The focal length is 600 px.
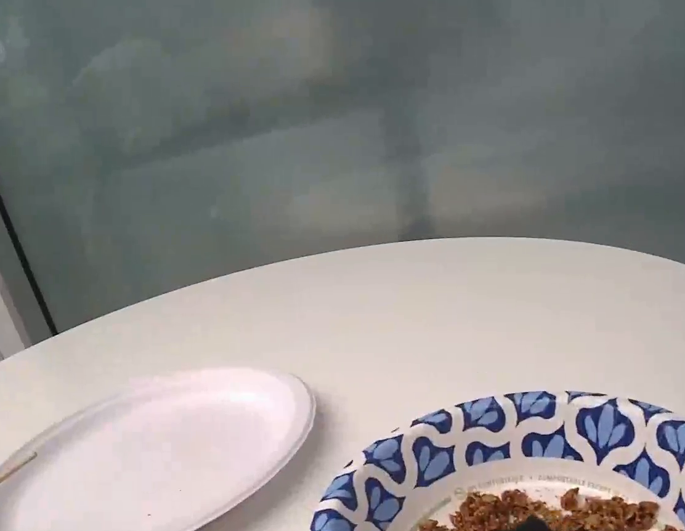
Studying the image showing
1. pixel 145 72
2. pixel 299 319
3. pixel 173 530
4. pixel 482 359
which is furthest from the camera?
pixel 145 72

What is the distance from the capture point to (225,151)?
99.7 cm

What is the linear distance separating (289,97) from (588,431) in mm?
738

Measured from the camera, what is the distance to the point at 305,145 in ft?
3.06

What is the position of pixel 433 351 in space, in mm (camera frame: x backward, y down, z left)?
(-485, 65, -75)

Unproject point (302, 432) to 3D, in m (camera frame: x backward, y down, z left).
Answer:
(-0.365, 0.101, 0.024)

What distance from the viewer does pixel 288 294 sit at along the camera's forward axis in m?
0.72

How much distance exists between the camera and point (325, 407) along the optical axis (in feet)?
1.42

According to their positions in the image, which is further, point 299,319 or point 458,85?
point 458,85

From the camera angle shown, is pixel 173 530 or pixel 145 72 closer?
pixel 173 530

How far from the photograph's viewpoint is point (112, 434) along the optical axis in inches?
18.42

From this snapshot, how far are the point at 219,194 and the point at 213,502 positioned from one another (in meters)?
0.75

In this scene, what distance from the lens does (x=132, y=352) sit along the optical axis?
655 millimetres

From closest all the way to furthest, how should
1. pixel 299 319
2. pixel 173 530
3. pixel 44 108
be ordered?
pixel 173 530 → pixel 299 319 → pixel 44 108

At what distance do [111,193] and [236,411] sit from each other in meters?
0.81

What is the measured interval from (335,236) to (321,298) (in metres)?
0.30

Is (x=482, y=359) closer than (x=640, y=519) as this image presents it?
No

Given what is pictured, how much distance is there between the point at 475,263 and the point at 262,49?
1.543 ft

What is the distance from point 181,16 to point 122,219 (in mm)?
392

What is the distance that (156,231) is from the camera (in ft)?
3.68

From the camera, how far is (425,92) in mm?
831

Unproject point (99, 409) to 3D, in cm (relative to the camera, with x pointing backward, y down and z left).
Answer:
(-48.2, 11.6, 20.5)

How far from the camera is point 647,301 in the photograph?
1.587 feet
